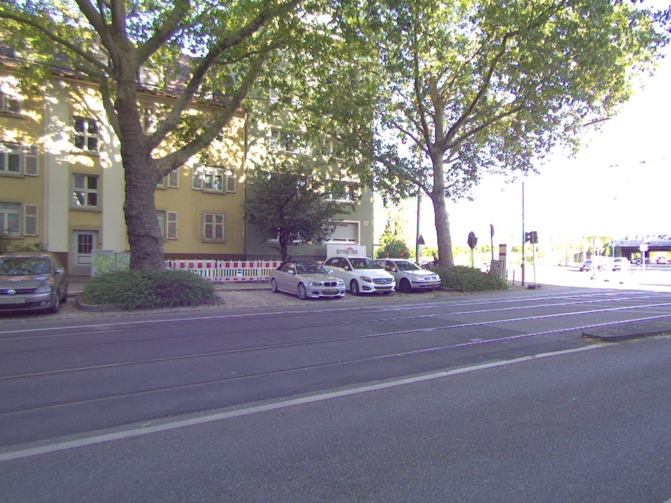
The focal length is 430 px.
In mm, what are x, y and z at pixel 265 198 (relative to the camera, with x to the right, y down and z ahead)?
(-3958, -2896, 24937)

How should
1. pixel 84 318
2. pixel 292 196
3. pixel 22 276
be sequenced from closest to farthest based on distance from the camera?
pixel 84 318, pixel 22 276, pixel 292 196

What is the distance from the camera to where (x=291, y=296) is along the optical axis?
1591 cm

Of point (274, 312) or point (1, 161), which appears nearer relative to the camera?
point (274, 312)

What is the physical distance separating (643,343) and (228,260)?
17695 millimetres

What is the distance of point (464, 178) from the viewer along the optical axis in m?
25.7

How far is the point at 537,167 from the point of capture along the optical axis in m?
25.4

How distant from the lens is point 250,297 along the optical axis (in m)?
15.4

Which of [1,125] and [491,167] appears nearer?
[1,125]

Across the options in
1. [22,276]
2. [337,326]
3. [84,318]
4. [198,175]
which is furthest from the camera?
[198,175]

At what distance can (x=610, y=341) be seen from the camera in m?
7.16

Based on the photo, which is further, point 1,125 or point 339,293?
point 1,125

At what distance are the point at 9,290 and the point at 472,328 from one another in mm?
11001

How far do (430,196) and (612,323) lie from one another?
15211mm

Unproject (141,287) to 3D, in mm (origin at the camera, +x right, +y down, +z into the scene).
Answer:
(-5731, 1022, 13102)

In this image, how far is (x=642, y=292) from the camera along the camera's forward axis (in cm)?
1677

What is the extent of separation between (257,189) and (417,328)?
1814 cm

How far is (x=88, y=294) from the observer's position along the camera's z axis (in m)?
13.2

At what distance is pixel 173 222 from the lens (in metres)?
26.1

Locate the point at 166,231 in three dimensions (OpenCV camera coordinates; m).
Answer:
(-9.90, -1.14, 25.92)

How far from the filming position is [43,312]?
456 inches

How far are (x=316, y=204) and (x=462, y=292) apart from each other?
1096cm

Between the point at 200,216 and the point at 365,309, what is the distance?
60.1 feet
